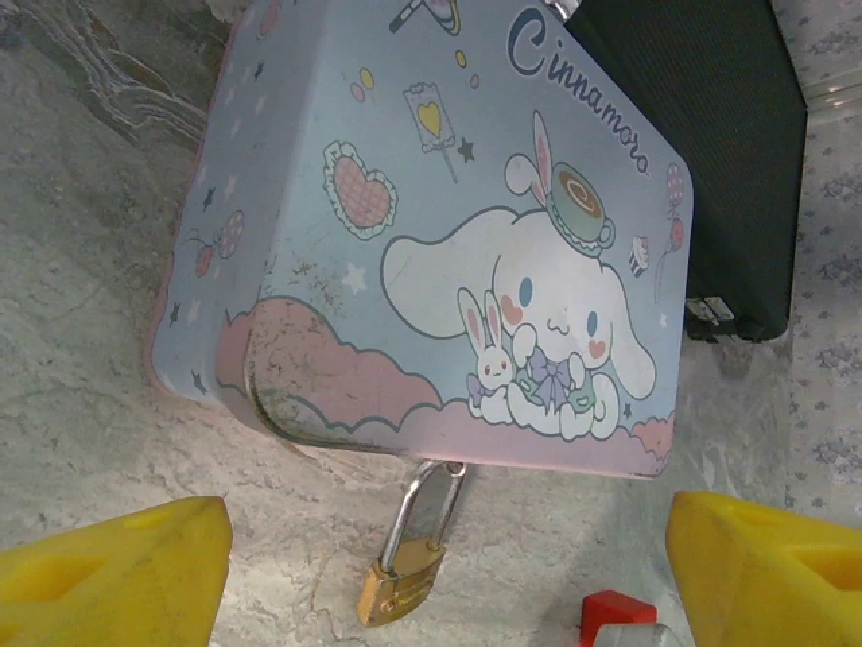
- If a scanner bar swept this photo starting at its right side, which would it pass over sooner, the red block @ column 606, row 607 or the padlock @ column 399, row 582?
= the red block
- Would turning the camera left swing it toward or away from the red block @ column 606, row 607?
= away from
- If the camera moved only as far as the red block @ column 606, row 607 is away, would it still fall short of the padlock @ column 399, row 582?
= no
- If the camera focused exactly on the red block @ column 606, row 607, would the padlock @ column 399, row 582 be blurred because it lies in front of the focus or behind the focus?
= in front of the focus
